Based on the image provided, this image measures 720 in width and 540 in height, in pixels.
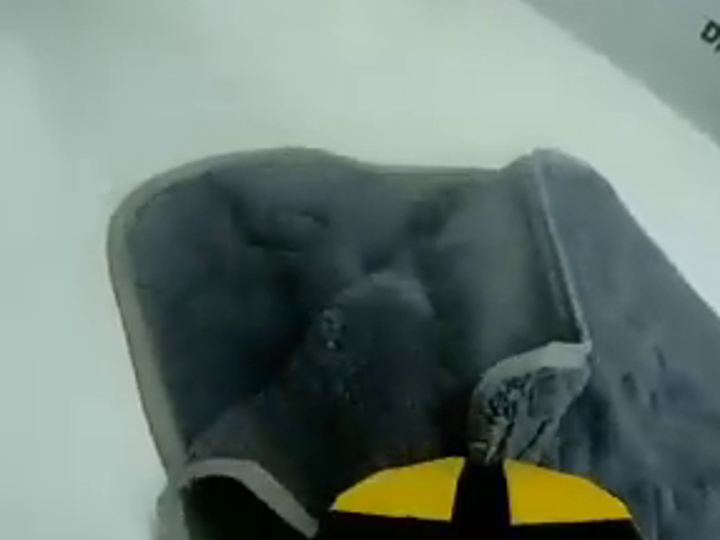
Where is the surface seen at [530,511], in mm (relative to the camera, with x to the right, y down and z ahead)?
(28, 43, 83)

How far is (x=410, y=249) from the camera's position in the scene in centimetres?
22.1

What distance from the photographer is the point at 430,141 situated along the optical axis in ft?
1.089

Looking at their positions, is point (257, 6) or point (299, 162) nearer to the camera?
point (299, 162)

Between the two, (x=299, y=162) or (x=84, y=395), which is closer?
(x=84, y=395)

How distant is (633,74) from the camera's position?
7.118ft

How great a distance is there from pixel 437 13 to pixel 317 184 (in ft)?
1.498

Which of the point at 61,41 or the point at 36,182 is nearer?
the point at 36,182

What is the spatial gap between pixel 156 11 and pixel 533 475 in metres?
0.370

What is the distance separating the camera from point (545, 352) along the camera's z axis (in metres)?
0.140

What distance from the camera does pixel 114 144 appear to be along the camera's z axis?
8.79 inches

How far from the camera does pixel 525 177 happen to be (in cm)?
28.3

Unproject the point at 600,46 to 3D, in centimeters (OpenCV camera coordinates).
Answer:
(112.8, -107.1, 219.2)

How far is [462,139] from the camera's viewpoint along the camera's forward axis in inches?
13.90

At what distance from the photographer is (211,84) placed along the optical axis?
288 mm

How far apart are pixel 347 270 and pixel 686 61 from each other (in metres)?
2.520

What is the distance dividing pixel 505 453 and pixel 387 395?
0.039 metres

